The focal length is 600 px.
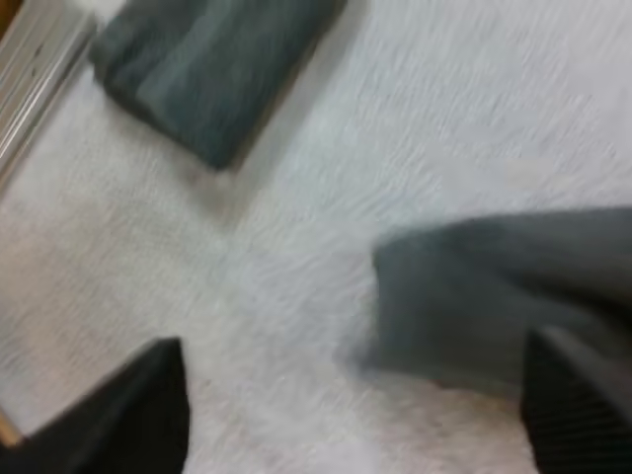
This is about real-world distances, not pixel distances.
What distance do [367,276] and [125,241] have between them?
0.17m

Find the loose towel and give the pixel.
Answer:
(494,297)

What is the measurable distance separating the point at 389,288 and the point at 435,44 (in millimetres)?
137

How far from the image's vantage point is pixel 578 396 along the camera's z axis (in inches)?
3.55

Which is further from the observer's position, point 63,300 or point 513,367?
point 63,300

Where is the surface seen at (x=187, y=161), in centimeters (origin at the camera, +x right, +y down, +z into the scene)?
(-8.6, -5.4, 38.2)

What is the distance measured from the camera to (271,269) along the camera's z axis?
343mm

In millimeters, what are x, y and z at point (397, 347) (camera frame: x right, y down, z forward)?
(38, 51, 307)

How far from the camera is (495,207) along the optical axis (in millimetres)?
303

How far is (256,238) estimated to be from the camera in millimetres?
351

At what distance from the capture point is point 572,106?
0.982ft

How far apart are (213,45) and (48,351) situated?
0.22 m

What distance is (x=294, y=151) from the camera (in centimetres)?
35.4

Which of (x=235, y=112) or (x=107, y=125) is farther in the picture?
(x=107, y=125)

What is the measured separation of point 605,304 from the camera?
27.1 cm

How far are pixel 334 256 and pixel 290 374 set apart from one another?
0.07 metres

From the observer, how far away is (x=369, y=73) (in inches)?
13.61

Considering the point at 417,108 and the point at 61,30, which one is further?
the point at 61,30

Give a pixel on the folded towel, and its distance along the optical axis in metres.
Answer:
[212,69], 0.342 metres
